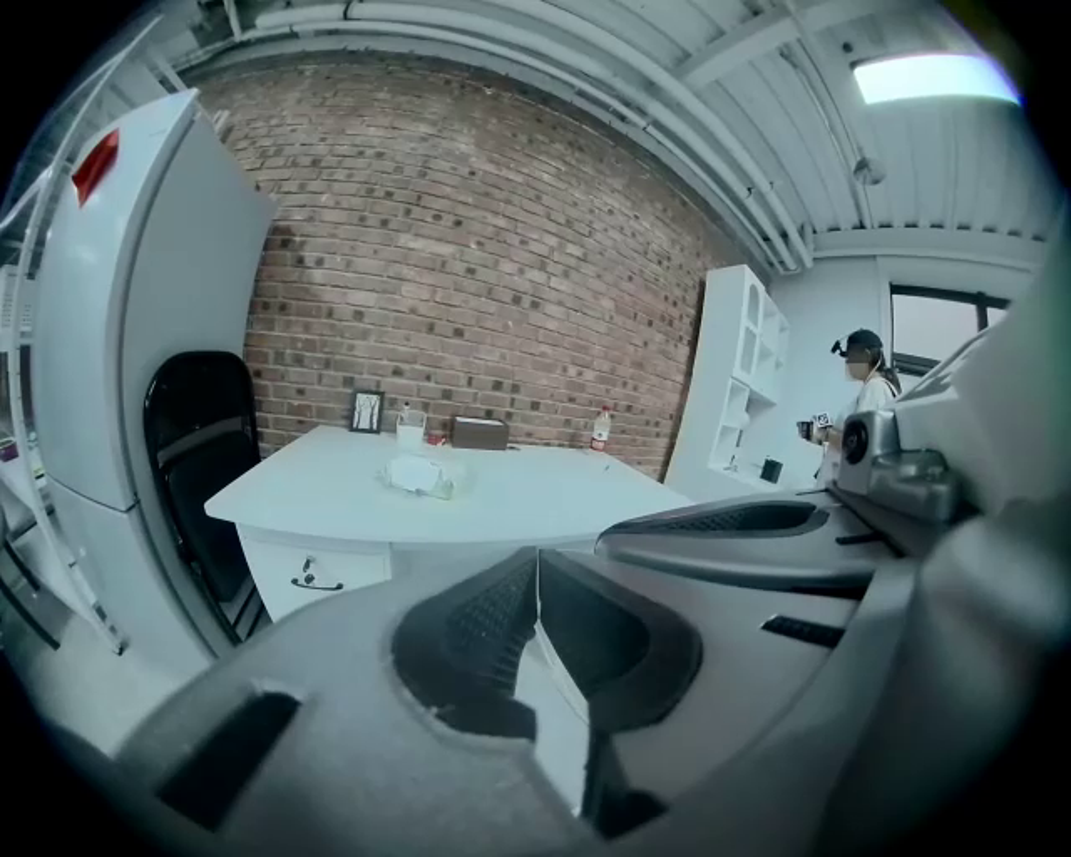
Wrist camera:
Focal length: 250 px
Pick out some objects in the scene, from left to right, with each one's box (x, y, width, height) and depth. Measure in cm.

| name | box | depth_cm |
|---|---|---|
| black picture frame | [350, 390, 35, 44] | 78.6 |
| brown box | [450, 417, 59, 33] | 84.4 |
| white bottle | [591, 405, 20, 47] | 102.0 |
| white shelf | [710, 425, 31, 42] | 122.5 |
| white shelf | [721, 378, 29, 50] | 118.5 |
| white shelf | [738, 326, 20, 51] | 114.5 |
| white shelf | [745, 283, 18, 45] | 109.4 |

